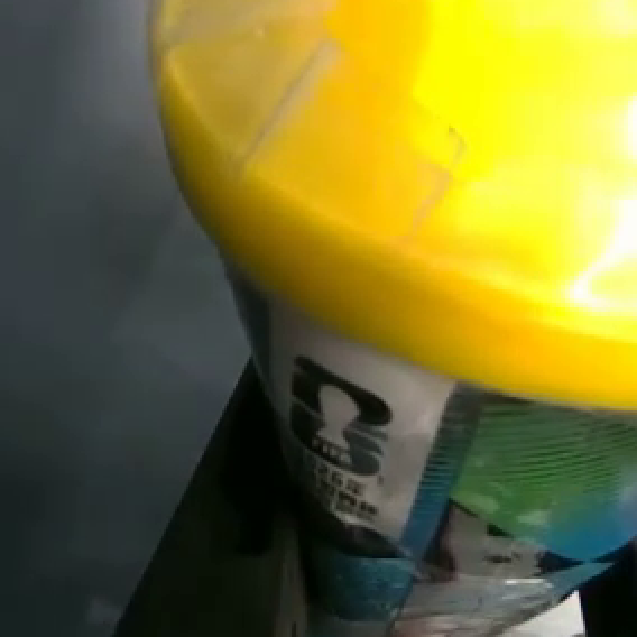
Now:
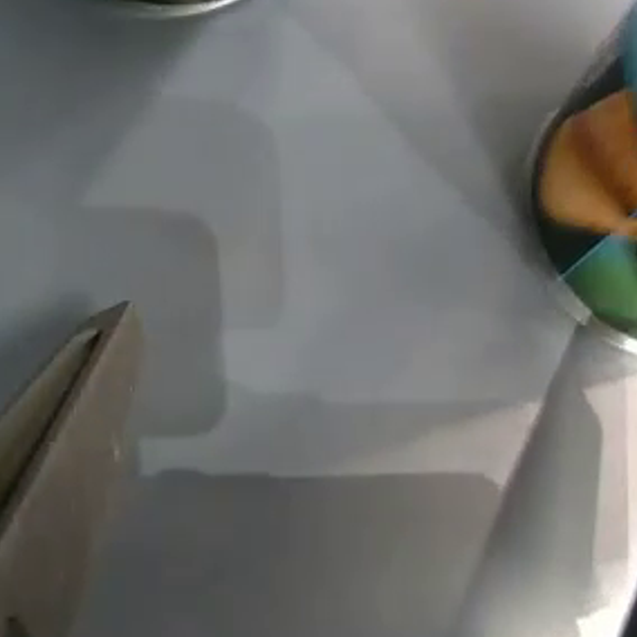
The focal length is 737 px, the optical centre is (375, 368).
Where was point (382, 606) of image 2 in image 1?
out of view
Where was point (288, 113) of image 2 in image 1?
[74, 571]
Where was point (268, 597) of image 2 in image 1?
out of view
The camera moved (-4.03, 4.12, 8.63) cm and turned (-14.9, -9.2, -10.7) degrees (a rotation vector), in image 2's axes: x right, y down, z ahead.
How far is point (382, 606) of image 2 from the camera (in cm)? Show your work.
Same point in image 1: out of view, so can't triangulate
Depth by eye ≈ 13.5 cm
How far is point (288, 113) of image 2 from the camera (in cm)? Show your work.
Same point in image 1: (74, 571)
Lens distortion: small
Corrected for the turn = (74, 571) rotated by (14.9, 9.2, 10.7) degrees = (198, 326)
Parallax in y = 326 − 113 = 213 px
Pixels from centre = 326 − 368 = -42 px
Depth = (focal length × move down − pixels from centre × move ahead) / parallax = (737 × 4.12 − (-42) × 8.63) / 213 = (3036.44 − (-362.46)) / 213 = 3398.9 / 213 = 16.0 cm
